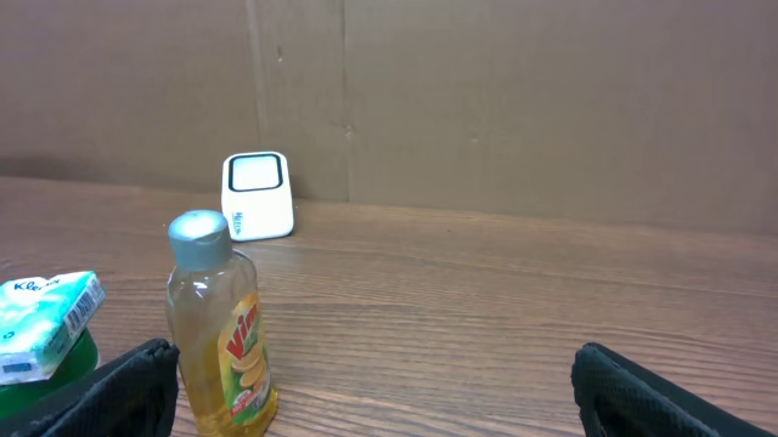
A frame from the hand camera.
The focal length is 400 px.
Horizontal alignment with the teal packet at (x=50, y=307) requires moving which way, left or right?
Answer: Left, that's it.
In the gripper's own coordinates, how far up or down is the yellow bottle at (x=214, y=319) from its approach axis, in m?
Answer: Go 0.076 m down.
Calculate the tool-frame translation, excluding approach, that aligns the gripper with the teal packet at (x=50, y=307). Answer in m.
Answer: It's 0.198 m to the left and 0.073 m down in the gripper's frame.
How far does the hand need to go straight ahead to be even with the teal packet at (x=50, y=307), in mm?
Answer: Around 114 mm to go.
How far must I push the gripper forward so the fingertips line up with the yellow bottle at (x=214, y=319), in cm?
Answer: Looks like 10.8 cm.
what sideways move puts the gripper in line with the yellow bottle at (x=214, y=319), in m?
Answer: Around 0.099 m to the left.
